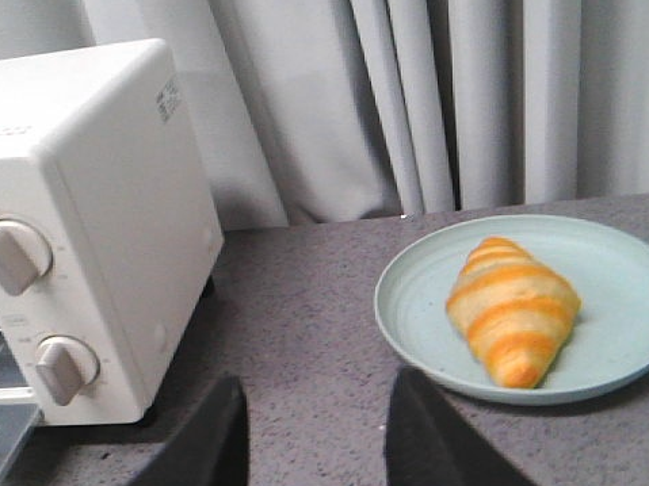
range to the pale teal plate (m) ... 0.458
lens-to-bread distance (m) ... 0.414
the bread measured width (m) ... 0.079
the bread located at (514, 309) / the pale teal plate located at (634, 295) distance (m) ... 0.105
